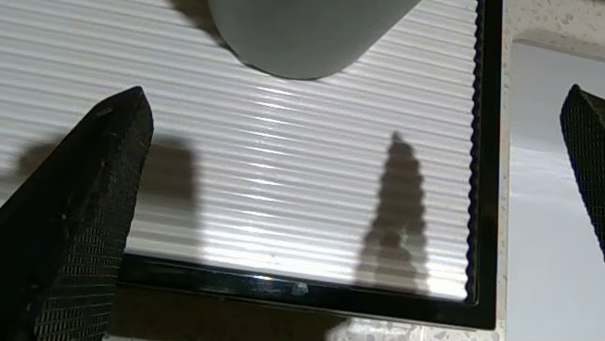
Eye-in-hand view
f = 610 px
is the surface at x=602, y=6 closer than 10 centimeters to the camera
No.
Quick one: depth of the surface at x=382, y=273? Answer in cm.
The camera depth at the surface at x=382, y=273 is 18.5 centimeters.
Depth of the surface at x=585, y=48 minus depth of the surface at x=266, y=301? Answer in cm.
Subtracting the depth of the surface at x=266, y=301 from that of the surface at x=585, y=48 gives 13.5 centimeters.
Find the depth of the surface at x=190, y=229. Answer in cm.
Relative to the camera, the surface at x=190, y=229 sits at a depth of 17.6 centimeters.
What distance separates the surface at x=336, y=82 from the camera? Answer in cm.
From where the picture was taken, the surface at x=336, y=82 is about 19.8 centimeters away.
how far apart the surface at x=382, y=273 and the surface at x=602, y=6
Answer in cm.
In the real scene, the surface at x=382, y=273 and the surface at x=602, y=6 are separated by 22.1 centimeters, point to point.
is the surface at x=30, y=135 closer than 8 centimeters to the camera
No.
